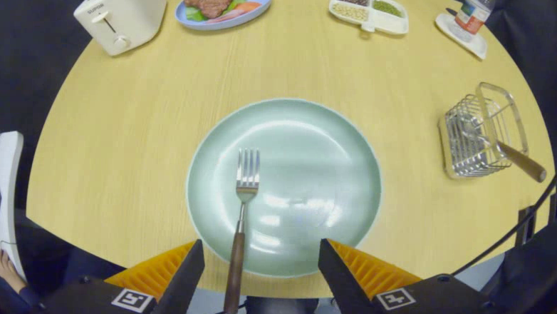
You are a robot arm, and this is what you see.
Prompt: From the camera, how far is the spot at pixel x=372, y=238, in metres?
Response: 0.23

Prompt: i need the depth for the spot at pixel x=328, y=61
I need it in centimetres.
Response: 31

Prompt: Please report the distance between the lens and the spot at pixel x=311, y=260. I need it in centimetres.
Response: 21

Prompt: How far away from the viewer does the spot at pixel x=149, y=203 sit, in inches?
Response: 10

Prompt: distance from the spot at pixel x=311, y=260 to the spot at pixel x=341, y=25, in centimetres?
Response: 42

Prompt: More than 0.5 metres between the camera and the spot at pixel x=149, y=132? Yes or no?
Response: no

